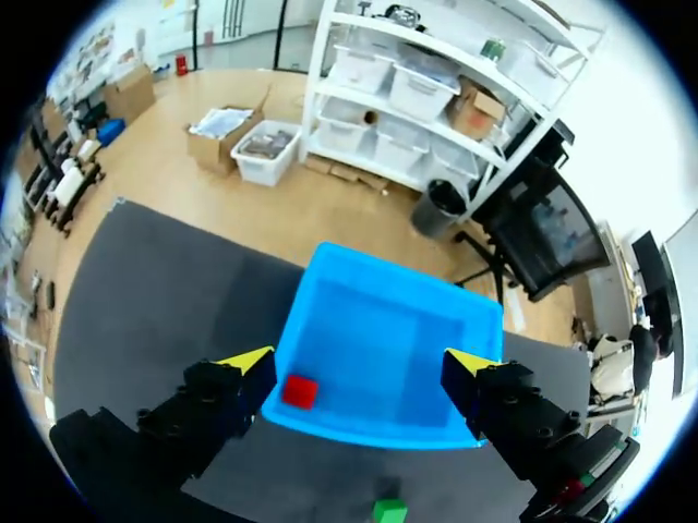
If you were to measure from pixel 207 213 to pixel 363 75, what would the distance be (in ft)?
3.58

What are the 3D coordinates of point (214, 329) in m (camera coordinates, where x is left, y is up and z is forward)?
(0.161, -0.070, 0.214)

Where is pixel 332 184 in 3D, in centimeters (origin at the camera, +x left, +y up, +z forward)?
(16.5, 50.6, 135.0)

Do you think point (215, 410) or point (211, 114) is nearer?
point (215, 410)

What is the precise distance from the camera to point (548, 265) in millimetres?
764

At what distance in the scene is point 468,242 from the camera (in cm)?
133.8

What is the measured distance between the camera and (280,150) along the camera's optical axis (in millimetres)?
1155

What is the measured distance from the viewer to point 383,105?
88.0cm

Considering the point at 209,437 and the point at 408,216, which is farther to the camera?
the point at 408,216

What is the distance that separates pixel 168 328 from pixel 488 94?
4.742 ft

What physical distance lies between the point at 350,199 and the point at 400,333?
1.17 metres

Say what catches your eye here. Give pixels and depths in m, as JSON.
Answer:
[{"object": "red cube", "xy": [300, 390], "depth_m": 0.188}]

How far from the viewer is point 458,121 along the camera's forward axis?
2.855ft

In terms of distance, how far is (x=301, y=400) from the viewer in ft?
0.60

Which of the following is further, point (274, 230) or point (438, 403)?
point (274, 230)

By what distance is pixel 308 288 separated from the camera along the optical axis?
19.5cm

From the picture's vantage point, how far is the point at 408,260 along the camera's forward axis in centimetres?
125.1

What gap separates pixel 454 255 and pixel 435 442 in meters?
1.33
